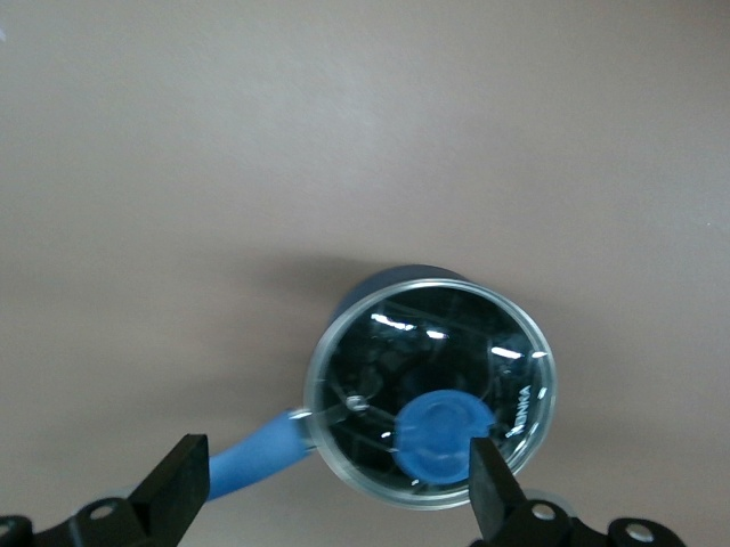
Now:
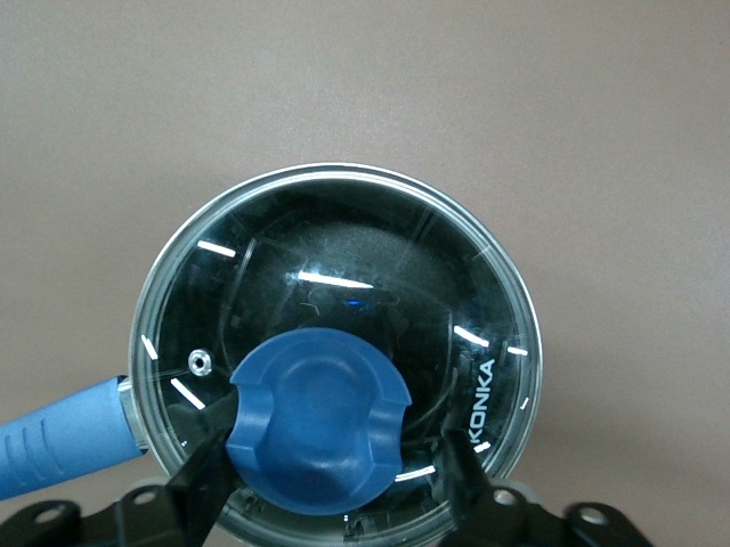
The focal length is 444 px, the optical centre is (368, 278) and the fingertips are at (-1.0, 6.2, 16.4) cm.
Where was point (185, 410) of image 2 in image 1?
[342, 429]
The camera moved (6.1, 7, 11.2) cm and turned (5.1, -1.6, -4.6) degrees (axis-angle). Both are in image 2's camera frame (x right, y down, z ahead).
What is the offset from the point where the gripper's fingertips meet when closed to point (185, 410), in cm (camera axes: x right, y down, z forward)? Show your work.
Same point in image 1: (342, 429)
Lens distortion: small
With the camera's turn undone = (342, 429) rotated by (-5.1, 1.6, 4.6) degrees = (340, 472)
Parallax in x = 340 - 185 = 155 px
Pixels from centre = 340 - 368 = -28 px
Depth = (focal length · move right - pixels from centre · move ahead) / parallax = (444 · 6.1 - (-28) · 11.2) / 155 = (2708.4 - (-313.6)) / 155 = 3022 / 155 = 19.5 cm
Right of the camera = (x - centre x) · depth / focal length = (185 - 368) · 19.5 / 444 = -8.0 cm
Down from the camera = (y - centre y) · depth / focal length = (410 - 278) · 19.5 / 444 = 5.8 cm
Offset = (right, down, depth) - fingertips = (-8.0, 5.8, 19.5) - (-1.0, 6.2, 16.4) = (-7.0, -0.4, 3.1) cm
Would the fingertips close on that exact spot? no
